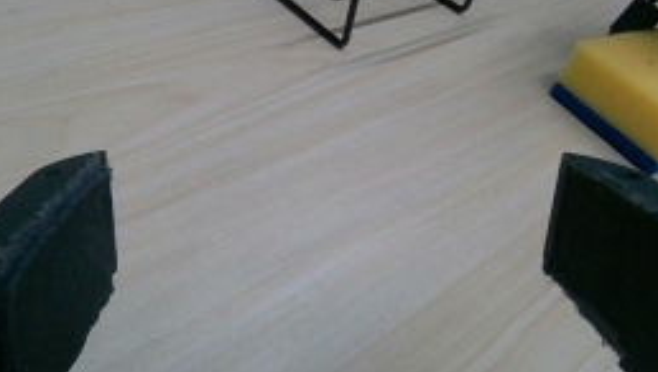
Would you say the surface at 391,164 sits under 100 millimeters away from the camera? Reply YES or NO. NO
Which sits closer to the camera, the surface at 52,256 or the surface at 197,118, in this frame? the surface at 52,256
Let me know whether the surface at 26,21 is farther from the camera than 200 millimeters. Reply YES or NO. YES
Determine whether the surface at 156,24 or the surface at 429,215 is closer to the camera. the surface at 429,215
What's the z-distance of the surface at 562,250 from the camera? 96 millimeters
